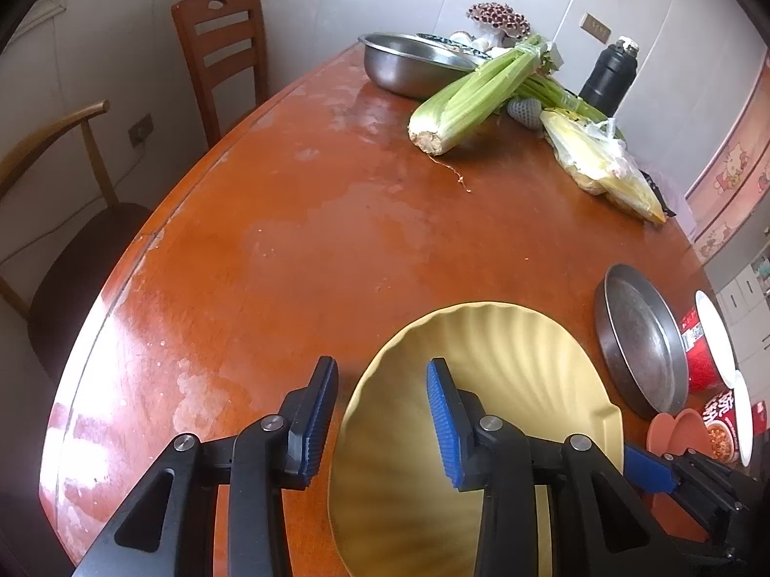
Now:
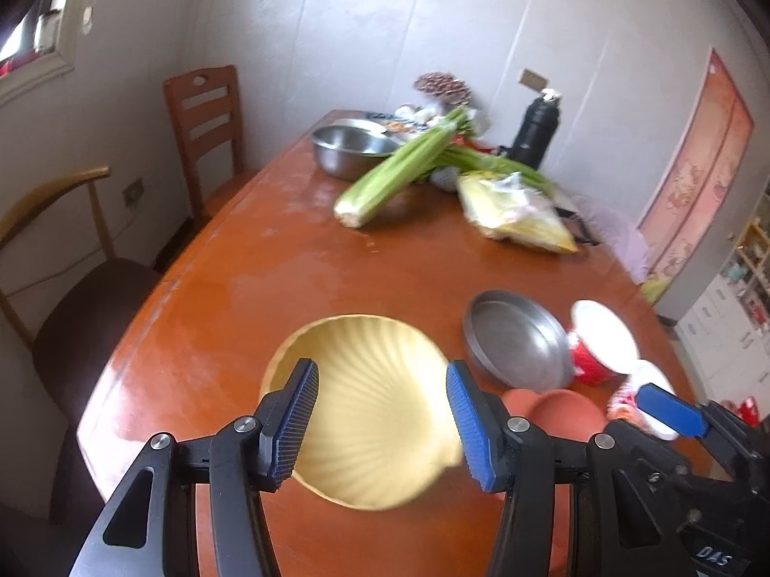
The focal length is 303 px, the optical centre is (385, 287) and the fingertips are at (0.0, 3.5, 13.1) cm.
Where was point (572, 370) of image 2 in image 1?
[687, 378]
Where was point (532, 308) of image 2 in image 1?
[653, 293]
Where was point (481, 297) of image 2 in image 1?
[610, 272]
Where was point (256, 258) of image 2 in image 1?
[287, 191]
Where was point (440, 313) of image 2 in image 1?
[564, 290]
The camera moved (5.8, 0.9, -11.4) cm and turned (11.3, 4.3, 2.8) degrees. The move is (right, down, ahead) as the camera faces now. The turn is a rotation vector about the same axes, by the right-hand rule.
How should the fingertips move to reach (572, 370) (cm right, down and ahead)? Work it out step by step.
Same point in image 1: (687, 378)
Lens distortion: too large to triangulate
Estimated depth ≈ 26.4 cm
Right of the camera ≈ 19.6 cm
Down from the camera ≈ 8.6 cm
Offset = (right, down, depth) - fingertips = (19.6, 8.6, 26.4) - (0.0, 3.5, 13.1) = (19.6, 5.1, 13.3) cm
If I closed now, would that point be between the fingertips? no
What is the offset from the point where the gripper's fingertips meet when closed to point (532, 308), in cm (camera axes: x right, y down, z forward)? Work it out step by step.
Same point in image 1: (653, 293)
Lens distortion: too large to triangulate
Estimated depth ≈ 33.0 cm
Right of the camera ≈ 17.6 cm
Down from the camera ≈ 2.4 cm
Offset = (right, down, depth) - fingertips = (17.6, 2.4, 33.0) - (0.0, 3.5, 13.1) = (17.6, -1.1, 19.9) cm
If I closed now, would that point be between the fingertips? no
